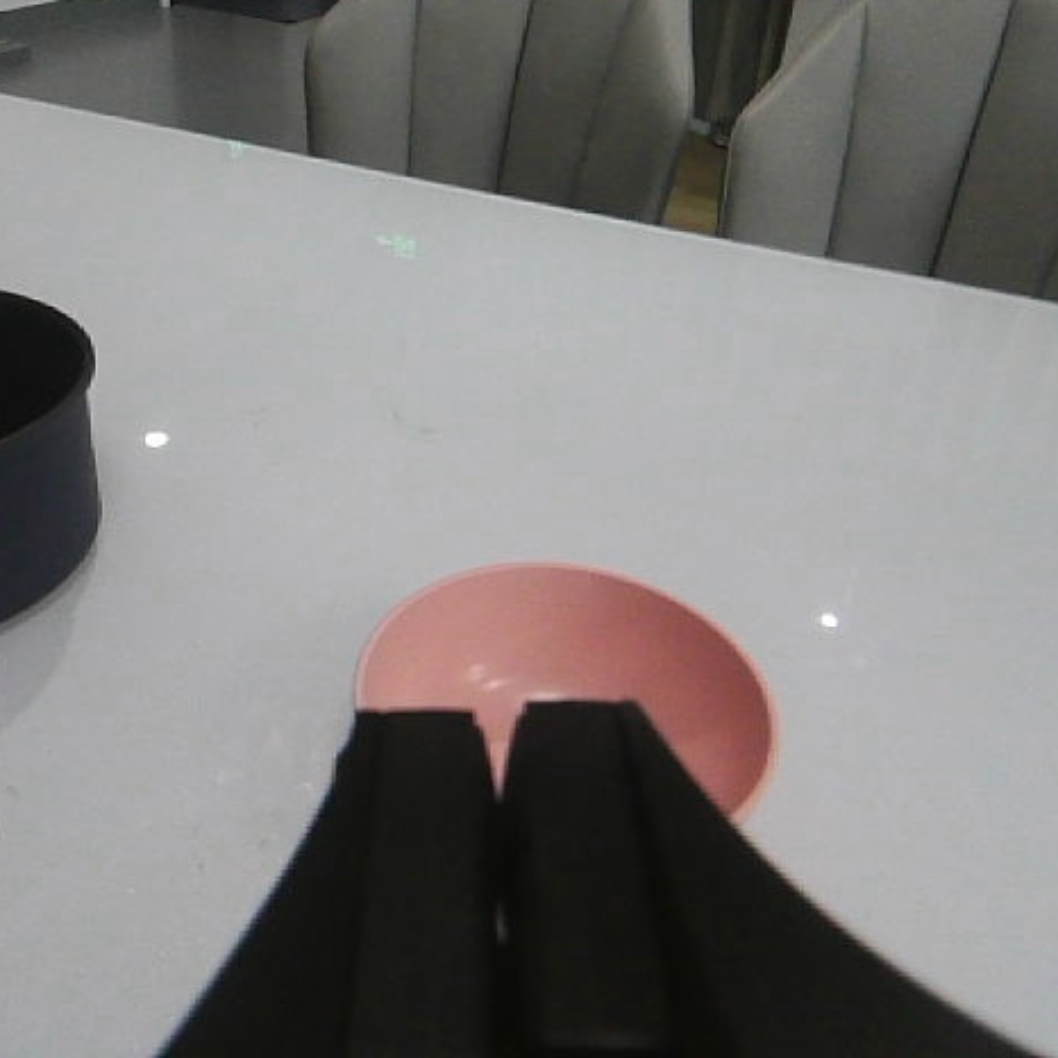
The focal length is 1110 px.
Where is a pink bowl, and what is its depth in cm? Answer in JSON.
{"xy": [491, 639], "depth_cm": 40.7}
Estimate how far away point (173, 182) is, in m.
0.900
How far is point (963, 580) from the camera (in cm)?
52.1
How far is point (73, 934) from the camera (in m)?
0.334
